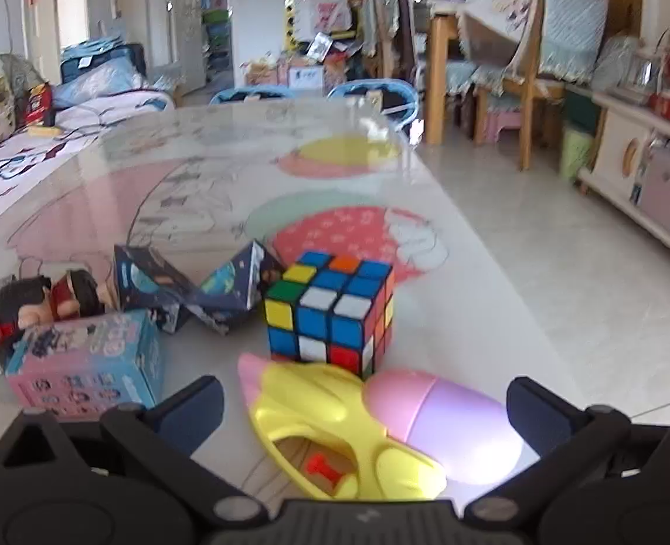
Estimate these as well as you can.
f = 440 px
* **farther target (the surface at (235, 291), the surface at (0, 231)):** The surface at (0, 231)
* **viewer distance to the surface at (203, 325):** 10.2in
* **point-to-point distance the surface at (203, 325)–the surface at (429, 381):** 5.9in
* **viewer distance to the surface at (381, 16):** 83.9in
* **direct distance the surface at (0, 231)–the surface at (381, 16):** 90.2in
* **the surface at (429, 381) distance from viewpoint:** 6.5in
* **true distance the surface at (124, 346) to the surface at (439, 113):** 79.6in
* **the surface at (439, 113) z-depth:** 76.9in
